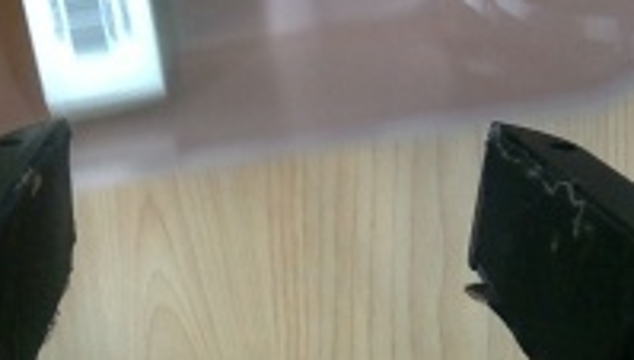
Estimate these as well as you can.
Does pixel x=138, y=329 appear closer to the camera than pixel x=176, y=14 in this picture? (yes/no)
No.
Report the point-to-point distance between pixel x=176, y=14 and pixel x=227, y=288. Report lengths in cm.
Around 11.1 cm.
what is distance of pixel x=460, y=208 to the camera
Report lengths in cm.
Around 28.1 cm.
